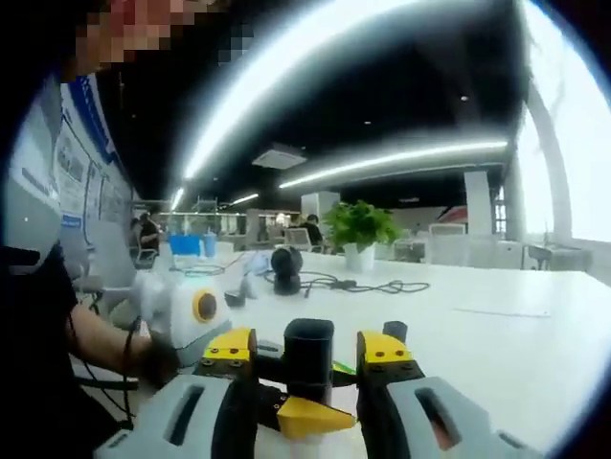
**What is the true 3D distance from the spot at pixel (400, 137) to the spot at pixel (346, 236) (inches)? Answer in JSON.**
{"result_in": 122.8}

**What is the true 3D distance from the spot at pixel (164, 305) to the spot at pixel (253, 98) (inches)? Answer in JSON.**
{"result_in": 106.8}

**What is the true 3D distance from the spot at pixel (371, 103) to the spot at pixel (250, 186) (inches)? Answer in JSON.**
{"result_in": 160.1}

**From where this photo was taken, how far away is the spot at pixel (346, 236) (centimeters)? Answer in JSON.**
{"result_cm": 83.4}

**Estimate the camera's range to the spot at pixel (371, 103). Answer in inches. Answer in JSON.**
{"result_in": 89.0}

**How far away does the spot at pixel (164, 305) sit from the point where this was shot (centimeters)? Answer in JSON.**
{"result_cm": 11.6}

